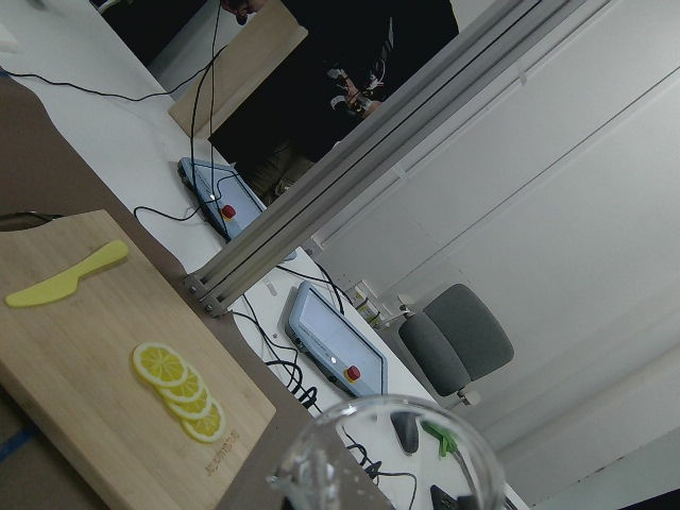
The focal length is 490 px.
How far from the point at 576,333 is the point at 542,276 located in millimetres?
349

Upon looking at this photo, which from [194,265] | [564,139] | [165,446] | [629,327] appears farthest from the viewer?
[629,327]

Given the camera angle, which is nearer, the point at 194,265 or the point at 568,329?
the point at 194,265

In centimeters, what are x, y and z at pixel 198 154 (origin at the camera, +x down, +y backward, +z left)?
(-24.7, -123.0, 35.8)

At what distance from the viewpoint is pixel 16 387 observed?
0.385 metres

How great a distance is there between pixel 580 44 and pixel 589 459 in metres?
1.816

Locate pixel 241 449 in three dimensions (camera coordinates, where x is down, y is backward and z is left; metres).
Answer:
(0.208, -0.520, 0.105)

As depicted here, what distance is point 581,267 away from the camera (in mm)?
2430

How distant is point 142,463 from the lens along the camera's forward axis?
16.63 inches

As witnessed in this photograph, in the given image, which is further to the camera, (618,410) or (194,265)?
(618,410)

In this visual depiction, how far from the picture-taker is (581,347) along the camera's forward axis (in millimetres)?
2529

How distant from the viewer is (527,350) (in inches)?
102.12

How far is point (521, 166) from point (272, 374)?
202.1 cm

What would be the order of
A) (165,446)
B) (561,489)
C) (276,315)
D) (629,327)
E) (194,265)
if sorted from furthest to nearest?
(629,327), (561,489), (276,315), (194,265), (165,446)

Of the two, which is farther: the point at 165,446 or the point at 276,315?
the point at 276,315

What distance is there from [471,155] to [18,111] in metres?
2.075

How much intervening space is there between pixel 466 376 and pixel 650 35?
1.708 m

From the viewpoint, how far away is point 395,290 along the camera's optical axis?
8.653 feet

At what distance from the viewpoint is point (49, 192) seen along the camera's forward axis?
572mm

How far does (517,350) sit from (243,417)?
2324 millimetres

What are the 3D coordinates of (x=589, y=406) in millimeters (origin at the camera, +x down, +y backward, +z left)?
(705, -2258, -1140)

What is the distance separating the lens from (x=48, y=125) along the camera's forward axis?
0.648 m

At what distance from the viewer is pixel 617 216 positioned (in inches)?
91.98
